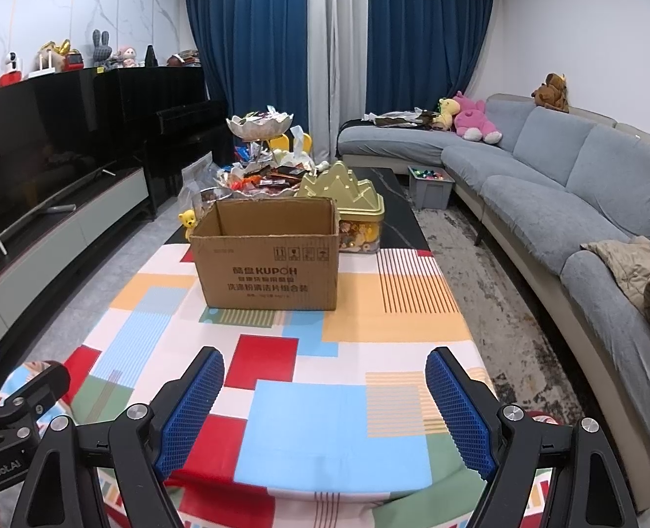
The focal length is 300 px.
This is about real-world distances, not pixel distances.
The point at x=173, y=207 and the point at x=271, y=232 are 182.4 centimeters apart.
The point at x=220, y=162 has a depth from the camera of 255.3 centimeters.
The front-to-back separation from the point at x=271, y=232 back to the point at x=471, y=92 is 183.0 centimeters.
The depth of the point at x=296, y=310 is 52.1 centimeters.
